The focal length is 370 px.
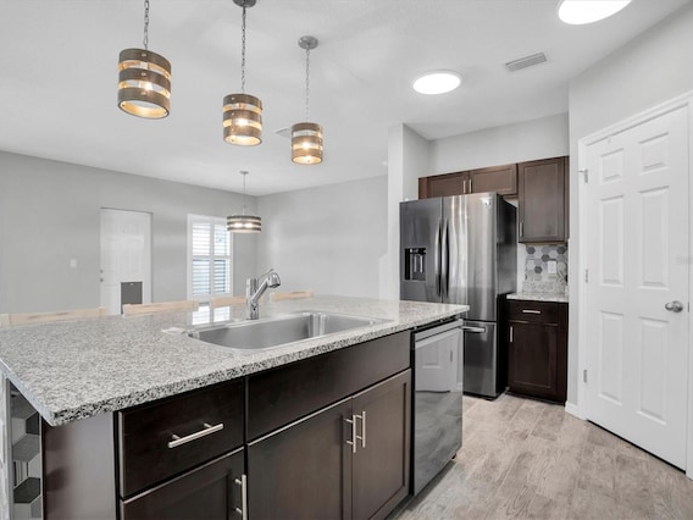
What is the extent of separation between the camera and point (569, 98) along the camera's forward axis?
3.20 m

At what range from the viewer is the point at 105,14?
6.94 ft

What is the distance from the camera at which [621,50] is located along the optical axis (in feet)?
8.59

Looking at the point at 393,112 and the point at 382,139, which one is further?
the point at 382,139

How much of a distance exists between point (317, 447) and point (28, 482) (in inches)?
37.6

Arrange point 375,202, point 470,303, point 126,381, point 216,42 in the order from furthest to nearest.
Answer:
point 375,202
point 470,303
point 216,42
point 126,381

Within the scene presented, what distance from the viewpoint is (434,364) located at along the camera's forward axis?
198 cm

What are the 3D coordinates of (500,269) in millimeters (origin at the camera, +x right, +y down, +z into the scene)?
(1370, 81, 3408)

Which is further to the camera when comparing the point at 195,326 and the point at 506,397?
the point at 506,397

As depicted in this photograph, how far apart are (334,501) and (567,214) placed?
3104mm

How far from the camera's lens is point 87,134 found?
408cm

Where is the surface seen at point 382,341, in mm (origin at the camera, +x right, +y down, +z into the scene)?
(151, 345, 1603)

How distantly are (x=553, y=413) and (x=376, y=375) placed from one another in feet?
7.39

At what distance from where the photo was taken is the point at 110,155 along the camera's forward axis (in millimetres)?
4914

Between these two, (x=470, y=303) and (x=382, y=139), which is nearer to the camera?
(x=470, y=303)

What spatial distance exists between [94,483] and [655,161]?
313 cm

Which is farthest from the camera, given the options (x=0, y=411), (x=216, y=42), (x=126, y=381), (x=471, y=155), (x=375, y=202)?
(x=375, y=202)

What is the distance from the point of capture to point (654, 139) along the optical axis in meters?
2.40

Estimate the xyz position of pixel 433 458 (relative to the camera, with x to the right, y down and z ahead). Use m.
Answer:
(0.45, 1.04, 1.98)

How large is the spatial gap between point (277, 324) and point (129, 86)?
1252 mm

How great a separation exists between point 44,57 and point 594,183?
13.3 ft

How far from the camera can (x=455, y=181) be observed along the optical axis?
409cm

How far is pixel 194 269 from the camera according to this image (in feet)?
22.7
